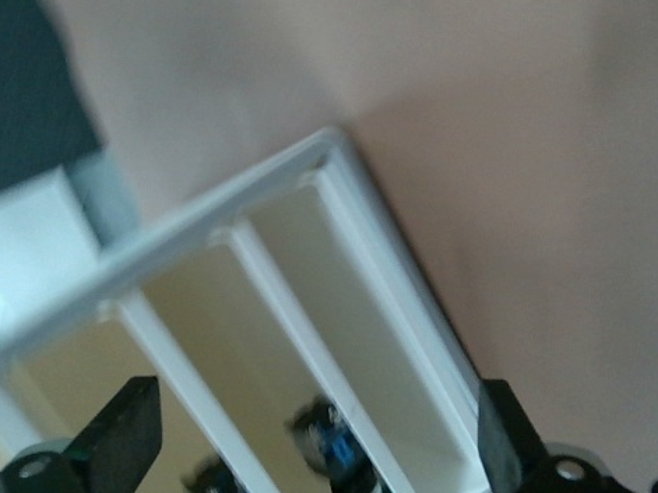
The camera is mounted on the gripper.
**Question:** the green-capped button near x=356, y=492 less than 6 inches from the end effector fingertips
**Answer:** No.

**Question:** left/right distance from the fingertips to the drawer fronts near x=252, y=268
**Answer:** 1.8 inches to the left.

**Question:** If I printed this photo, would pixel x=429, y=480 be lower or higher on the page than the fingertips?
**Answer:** Lower.

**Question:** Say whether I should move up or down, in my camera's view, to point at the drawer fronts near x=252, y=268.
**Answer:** Up.

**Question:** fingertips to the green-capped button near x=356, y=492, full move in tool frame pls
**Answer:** 0.5 inches to the right, 4.9 inches down, 5.9 inches forward.

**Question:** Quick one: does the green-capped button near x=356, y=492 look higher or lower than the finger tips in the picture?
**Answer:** Lower.

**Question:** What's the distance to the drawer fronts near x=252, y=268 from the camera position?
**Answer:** Roughly 11.8 inches.

